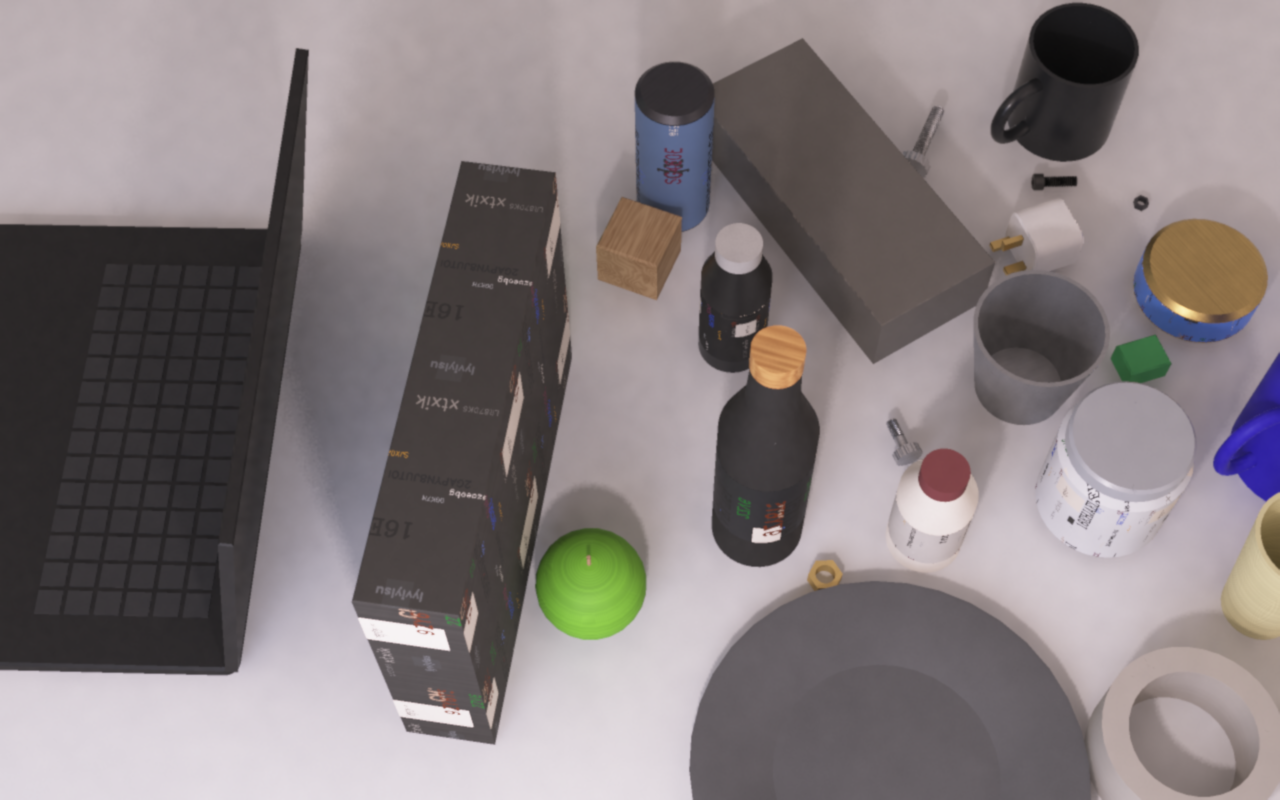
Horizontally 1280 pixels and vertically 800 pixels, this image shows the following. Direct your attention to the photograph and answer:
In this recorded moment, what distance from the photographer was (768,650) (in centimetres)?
107.5

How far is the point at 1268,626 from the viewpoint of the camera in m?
1.063

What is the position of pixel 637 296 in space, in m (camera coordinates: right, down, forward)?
(-0.002, -0.073, 1.215)

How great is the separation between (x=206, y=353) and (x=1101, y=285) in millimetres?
627

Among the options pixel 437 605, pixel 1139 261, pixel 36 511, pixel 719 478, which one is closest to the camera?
pixel 437 605

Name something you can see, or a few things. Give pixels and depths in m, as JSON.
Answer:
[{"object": "bolt", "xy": [1051, 181], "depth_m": 1.248}, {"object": "block", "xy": [1141, 360], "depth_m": 1.164}]

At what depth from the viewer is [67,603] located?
1095mm

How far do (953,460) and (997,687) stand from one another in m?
0.147

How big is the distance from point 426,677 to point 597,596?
0.129 metres

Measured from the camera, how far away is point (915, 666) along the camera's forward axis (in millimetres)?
1078

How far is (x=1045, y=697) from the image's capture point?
1.057 metres

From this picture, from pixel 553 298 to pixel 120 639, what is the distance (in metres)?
0.348

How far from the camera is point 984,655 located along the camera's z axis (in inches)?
42.25

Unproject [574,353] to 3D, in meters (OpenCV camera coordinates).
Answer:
(-0.045, -0.032, 1.193)

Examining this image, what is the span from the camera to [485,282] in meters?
0.964

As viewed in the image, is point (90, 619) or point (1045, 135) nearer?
point (90, 619)

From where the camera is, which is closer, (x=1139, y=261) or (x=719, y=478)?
(x=719, y=478)

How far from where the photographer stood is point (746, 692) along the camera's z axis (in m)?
1.063
